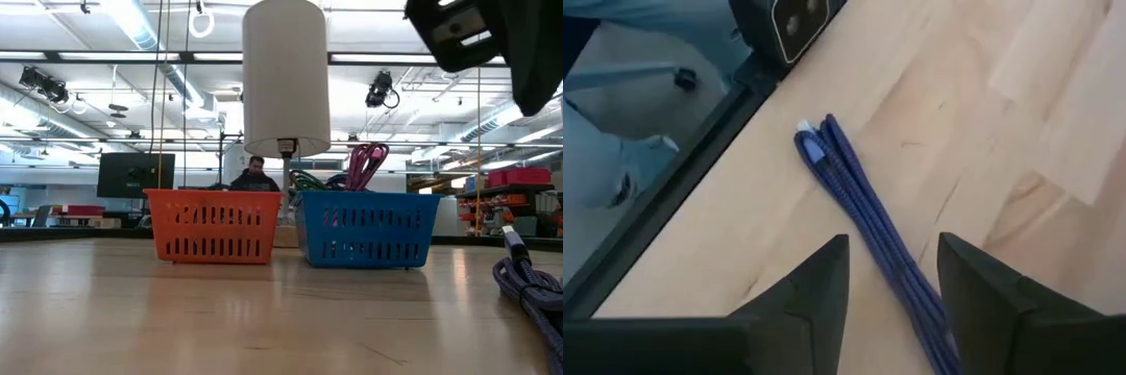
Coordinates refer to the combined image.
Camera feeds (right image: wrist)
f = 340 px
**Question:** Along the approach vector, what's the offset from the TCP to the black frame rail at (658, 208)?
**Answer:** 2.6 inches

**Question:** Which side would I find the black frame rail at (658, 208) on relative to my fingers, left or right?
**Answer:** left

